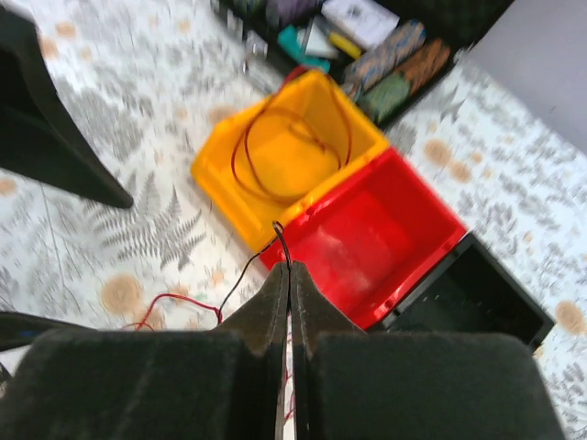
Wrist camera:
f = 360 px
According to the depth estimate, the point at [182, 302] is 37.4 cm from the camera.
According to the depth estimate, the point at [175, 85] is 45.7 cm from the camera.
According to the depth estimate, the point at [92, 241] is 37.8 cm from the camera.
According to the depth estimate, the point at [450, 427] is 2.9 cm from the camera.
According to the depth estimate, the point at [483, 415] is 3.0 cm from the camera.
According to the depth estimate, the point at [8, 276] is 35.4 cm from the camera.
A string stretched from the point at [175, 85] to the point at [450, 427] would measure 49.7 cm.
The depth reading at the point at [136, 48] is 46.5 cm.
